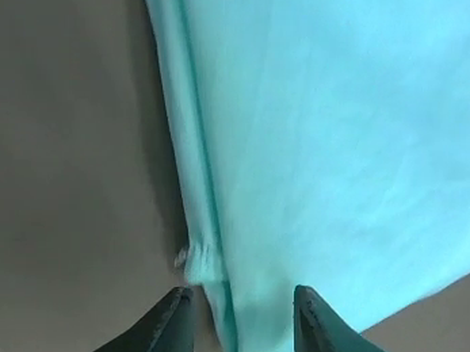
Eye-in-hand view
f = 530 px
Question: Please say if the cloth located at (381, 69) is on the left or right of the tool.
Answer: right

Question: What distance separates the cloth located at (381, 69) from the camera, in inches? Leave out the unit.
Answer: 7.8

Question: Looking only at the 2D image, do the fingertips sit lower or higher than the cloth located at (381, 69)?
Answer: lower

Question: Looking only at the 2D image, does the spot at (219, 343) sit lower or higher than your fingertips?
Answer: lower

